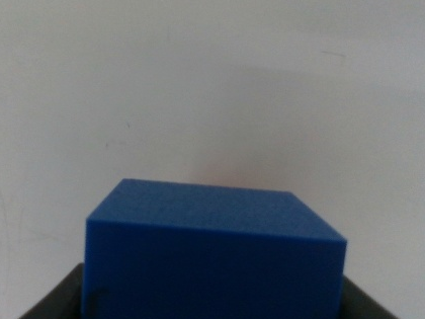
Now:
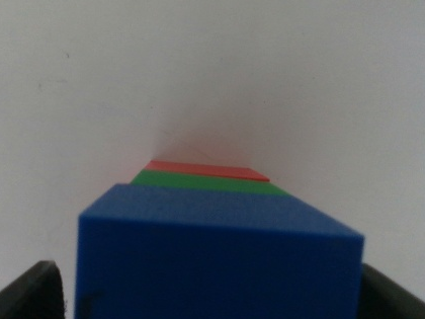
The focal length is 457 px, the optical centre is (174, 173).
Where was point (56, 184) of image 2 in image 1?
hidden
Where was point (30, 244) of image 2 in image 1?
hidden
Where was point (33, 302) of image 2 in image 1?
on the gripper
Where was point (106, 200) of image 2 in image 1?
on the gripper
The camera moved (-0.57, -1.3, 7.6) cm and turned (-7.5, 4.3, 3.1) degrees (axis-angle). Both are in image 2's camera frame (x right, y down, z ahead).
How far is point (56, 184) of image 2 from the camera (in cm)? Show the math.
Match in image 1: hidden, so can't triangulate
Depth ~ 21.8 cm
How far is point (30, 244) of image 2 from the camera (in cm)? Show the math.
Match in image 1: hidden, so can't triangulate
Depth ~ 22.1 cm
